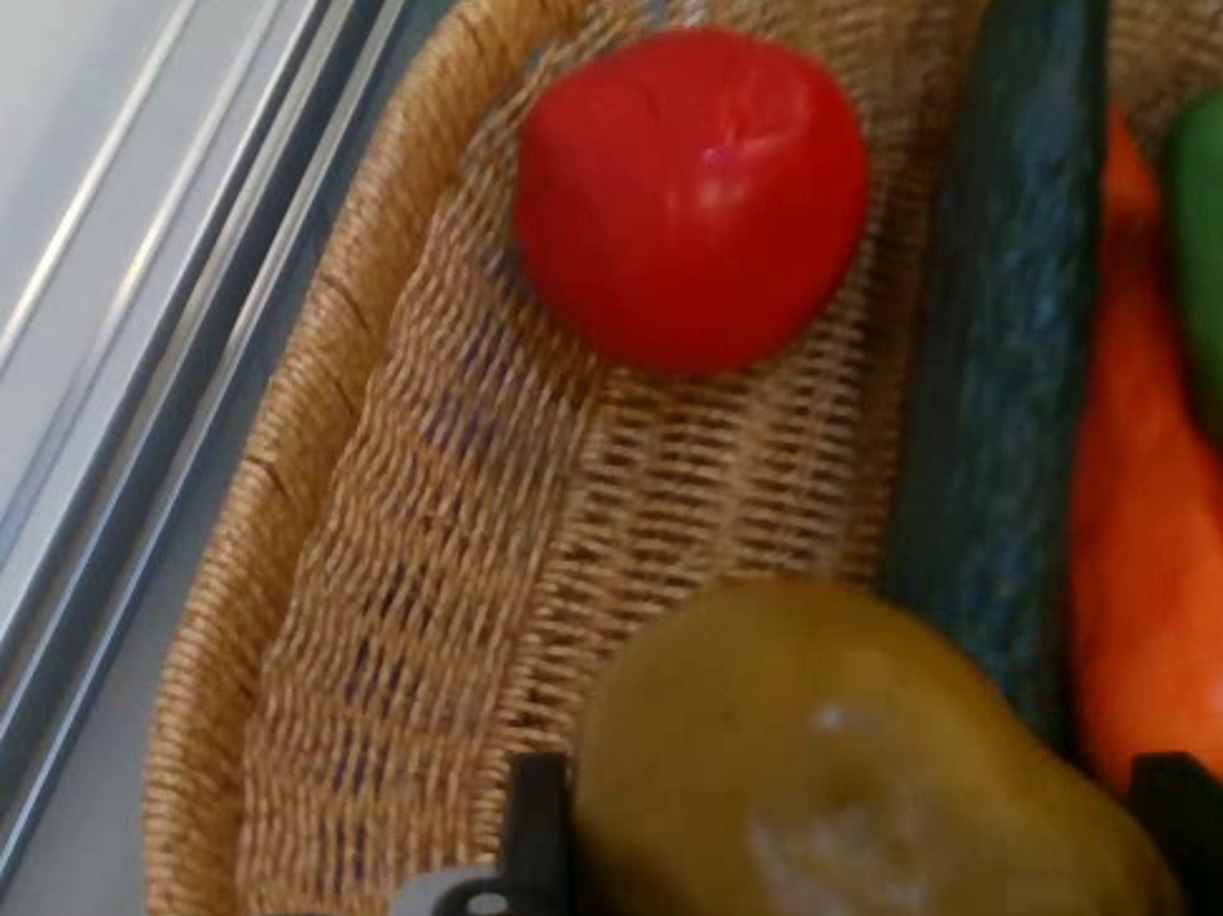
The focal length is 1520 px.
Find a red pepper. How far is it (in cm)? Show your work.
Position in the image: (695, 174)
Edge pixels: (514, 201), (866, 201)
Span in the image = 866 - 514 = 352 px
True span ≈ 7.8 cm
Depth = focal length × true span / span in the image = 1520 × 7.8 / 352 = 33.7 cm
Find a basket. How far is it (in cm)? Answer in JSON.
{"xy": [471, 502], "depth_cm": 35.3}
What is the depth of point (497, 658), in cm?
34.6
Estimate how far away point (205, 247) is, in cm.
42.4
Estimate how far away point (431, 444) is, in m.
0.350
